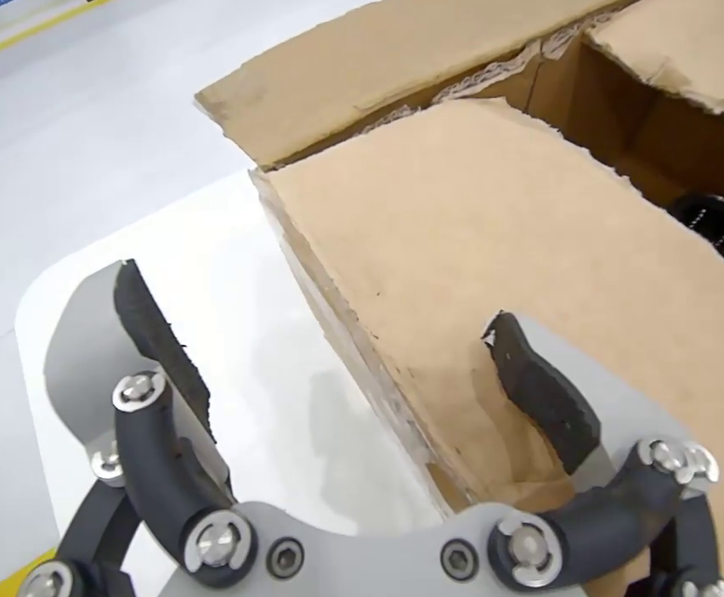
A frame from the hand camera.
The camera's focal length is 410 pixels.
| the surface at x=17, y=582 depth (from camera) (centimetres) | 80.0 |
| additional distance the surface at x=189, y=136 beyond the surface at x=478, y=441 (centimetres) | 130.5 |
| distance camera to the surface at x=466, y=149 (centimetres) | 15.4 |
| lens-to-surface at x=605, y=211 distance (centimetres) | 13.6 |
